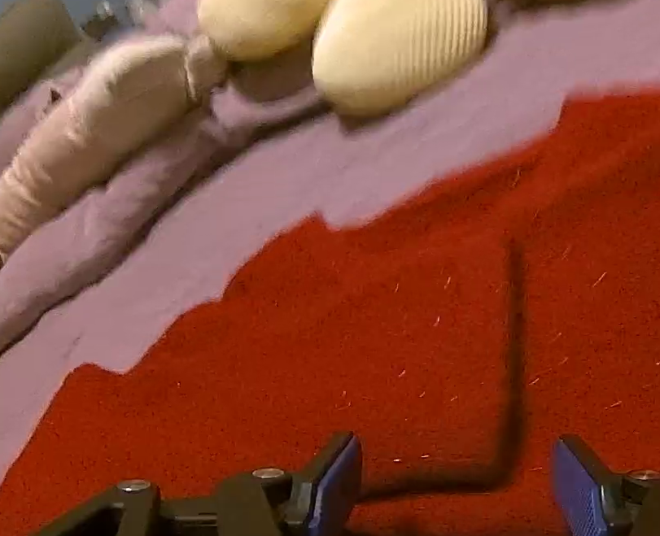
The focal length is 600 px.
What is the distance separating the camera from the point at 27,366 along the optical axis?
688 mm

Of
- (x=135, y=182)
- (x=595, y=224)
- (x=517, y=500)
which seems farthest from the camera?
(x=135, y=182)

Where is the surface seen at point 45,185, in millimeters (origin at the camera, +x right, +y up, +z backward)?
(-396, 115, -767)

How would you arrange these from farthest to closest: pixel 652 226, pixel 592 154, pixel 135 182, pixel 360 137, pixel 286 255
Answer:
pixel 135 182
pixel 360 137
pixel 286 255
pixel 592 154
pixel 652 226

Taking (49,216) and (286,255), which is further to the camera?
(49,216)

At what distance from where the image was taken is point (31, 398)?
0.600m

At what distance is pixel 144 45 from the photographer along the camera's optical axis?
61.3 centimetres

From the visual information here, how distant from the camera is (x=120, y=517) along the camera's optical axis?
3.33 inches

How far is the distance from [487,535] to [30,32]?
190.5cm

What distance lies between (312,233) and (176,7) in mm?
532

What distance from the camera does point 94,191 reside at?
74.1cm

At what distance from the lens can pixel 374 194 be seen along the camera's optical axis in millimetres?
412

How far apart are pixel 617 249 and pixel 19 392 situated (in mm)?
669

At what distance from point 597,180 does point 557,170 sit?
0.038 m

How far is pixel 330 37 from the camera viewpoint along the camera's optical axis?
51.5cm

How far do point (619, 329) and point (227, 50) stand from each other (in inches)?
20.56

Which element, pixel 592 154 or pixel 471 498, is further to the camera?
pixel 592 154

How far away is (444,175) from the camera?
34.2cm

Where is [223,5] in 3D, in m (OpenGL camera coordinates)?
(-0.119, 0.269, -0.581)

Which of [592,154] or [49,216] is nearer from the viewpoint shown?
[592,154]

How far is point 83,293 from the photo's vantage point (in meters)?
0.729

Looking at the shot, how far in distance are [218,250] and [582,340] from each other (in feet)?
1.242

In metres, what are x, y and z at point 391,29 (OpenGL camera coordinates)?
(0.045, 0.198, -0.476)
